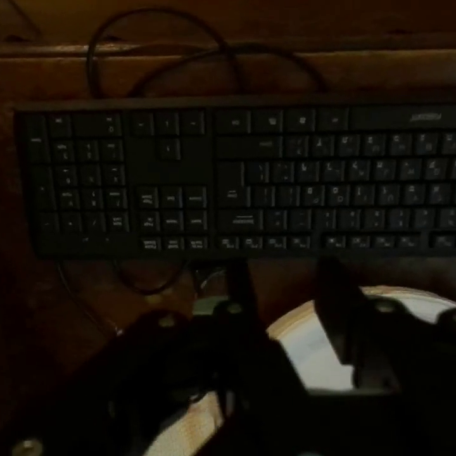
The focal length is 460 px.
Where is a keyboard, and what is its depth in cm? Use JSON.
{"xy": [430, 173], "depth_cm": 34.9}
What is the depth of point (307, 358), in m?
0.425
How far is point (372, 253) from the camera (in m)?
0.374
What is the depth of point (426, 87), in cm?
34.9
